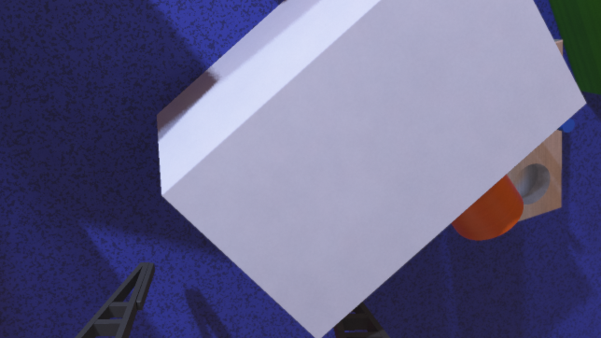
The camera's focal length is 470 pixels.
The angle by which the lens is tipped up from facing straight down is 26°.
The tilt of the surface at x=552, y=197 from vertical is 90°.
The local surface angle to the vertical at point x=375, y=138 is 90°.
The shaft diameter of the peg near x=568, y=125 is 0.5 cm.
